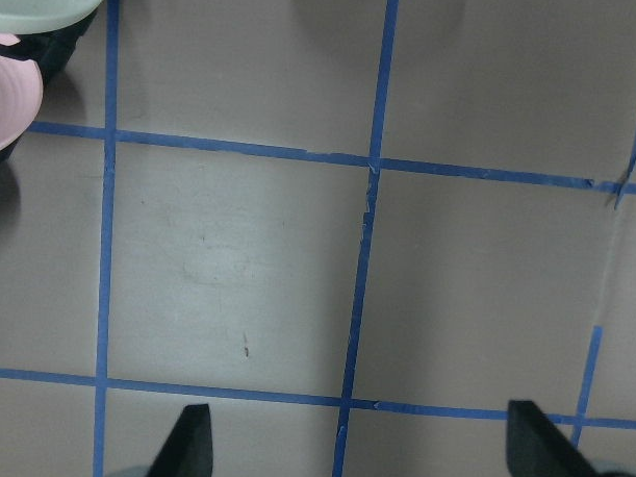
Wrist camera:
### Guess how far point 71,339 is from the lens.
A. 126 cm
B. 28 cm
C. 46 cm
D. 76 cm
C

### Does the camera see point 346,410 at a greater distance than point 359,24?
A. No
B. Yes
B

### need distance point 346,410 to point 359,24
A. 37 cm
B. 18 cm
A

### In this picture, how far from the camera is point 362,322?
A. 11 cm
B. 18 cm
C. 29 cm
D. 47 cm
D

### In the actual world, point 71,339 is how far from point 19,363?
A. 6 cm
B. 12 cm
A

### depth of point 19,363
A. 23 cm
B. 47 cm
C. 94 cm
D. 190 cm
B

### For the log: distance between point 268,95 and point 253,320?
A. 71 cm
B. 48 cm
C. 32 cm
D. 21 cm
D

